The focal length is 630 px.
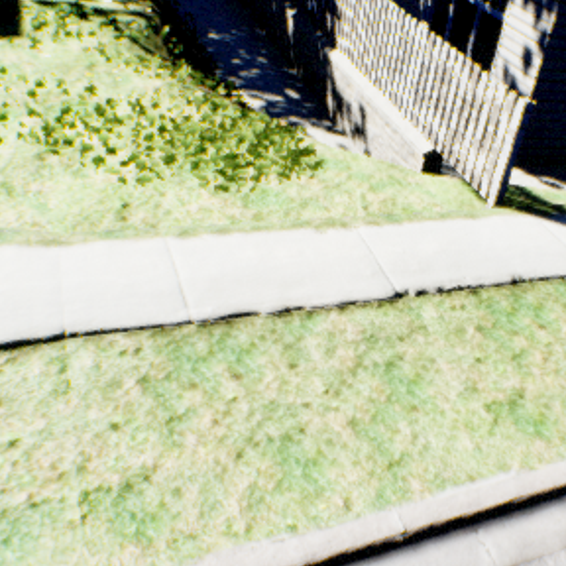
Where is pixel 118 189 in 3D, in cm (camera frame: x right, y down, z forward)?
(-154, -90, 666)

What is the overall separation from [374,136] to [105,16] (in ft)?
15.8

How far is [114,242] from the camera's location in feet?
18.8

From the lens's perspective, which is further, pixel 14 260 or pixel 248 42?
pixel 248 42

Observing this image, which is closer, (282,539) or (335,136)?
(282,539)

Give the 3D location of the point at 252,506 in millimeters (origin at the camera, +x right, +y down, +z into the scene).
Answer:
(-157, 1294, 3675)

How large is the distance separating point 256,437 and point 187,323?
1225 millimetres

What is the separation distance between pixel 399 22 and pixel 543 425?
6479 mm

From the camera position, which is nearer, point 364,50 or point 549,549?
point 549,549

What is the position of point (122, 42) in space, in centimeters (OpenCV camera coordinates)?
(-233, -366, 1046)

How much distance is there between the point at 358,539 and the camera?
3511 mm

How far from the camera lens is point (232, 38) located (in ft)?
47.1

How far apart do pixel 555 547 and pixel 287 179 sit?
4796 mm

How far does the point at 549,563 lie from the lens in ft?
11.6

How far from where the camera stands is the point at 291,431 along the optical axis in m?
4.13

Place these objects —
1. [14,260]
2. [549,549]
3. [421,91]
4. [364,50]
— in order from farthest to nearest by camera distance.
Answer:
[364,50]
[421,91]
[14,260]
[549,549]

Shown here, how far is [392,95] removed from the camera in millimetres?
9225

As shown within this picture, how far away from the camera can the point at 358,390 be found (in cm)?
447

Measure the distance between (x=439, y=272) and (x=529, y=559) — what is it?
2857 millimetres

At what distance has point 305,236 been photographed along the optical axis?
607cm

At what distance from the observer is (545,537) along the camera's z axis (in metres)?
3.67

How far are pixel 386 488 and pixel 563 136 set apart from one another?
880cm

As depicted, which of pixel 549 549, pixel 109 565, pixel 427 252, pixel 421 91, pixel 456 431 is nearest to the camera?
pixel 109 565
